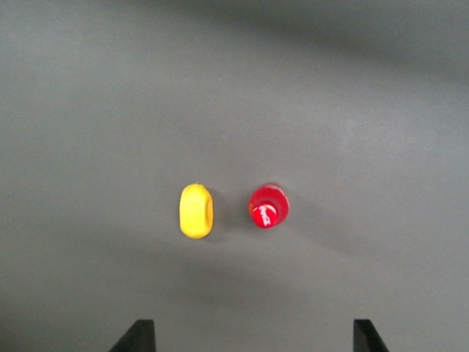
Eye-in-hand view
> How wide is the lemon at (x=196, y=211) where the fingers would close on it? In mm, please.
50 mm
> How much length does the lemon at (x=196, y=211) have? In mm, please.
80 mm
